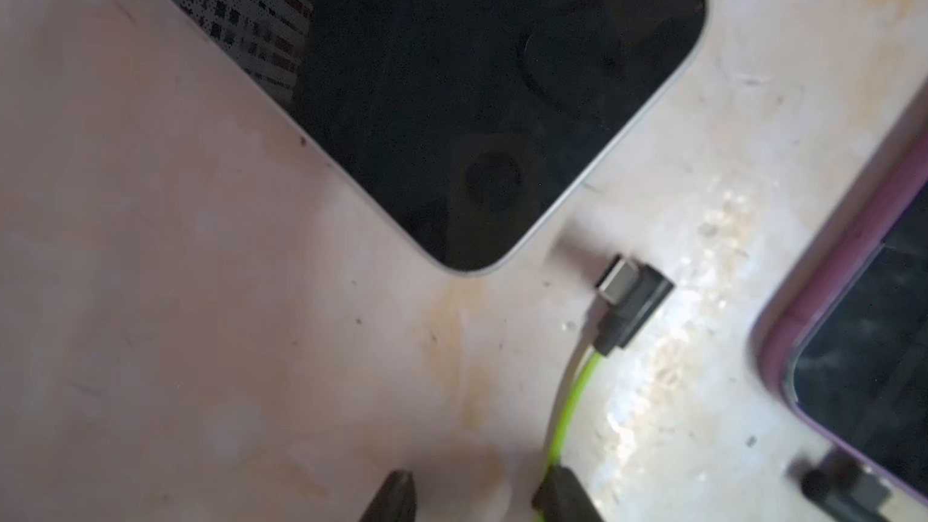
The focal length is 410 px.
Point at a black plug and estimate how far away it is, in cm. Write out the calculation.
Pixel: (633, 286)
Endpoints: (598, 330), (650, 266)
Size in the image = √((650 - 598)² + (330 - 266)²) = 82 px
True size ≈ 1.6 cm
Depth = focal length × true size / size in the image = 410 × 1.6 / 82 = 8.0 cm
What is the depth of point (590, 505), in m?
0.08
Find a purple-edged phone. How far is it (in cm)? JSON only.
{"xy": [908, 349], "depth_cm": 8.1}
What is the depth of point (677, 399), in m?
0.09
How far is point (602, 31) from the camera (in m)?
0.07
